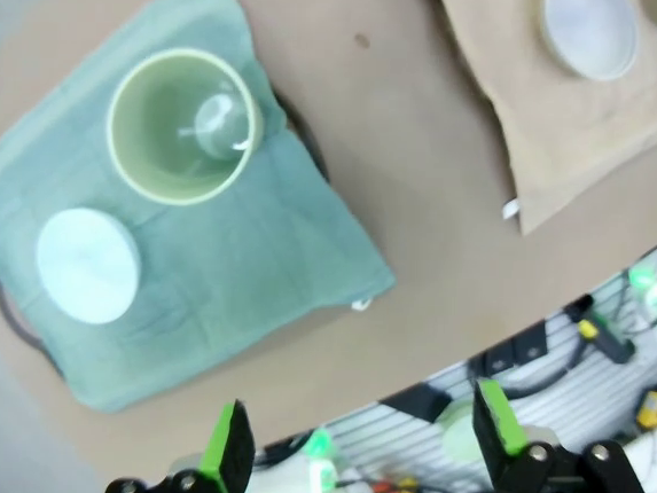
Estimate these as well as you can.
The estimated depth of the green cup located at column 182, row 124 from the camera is 32.9 cm.
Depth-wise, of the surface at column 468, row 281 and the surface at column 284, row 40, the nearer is the surface at column 284, row 40.
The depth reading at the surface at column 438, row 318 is 46.1 cm.
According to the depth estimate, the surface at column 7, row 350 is 38.1 cm from the camera.
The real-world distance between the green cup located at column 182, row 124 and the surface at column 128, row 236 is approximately 11.8 cm.
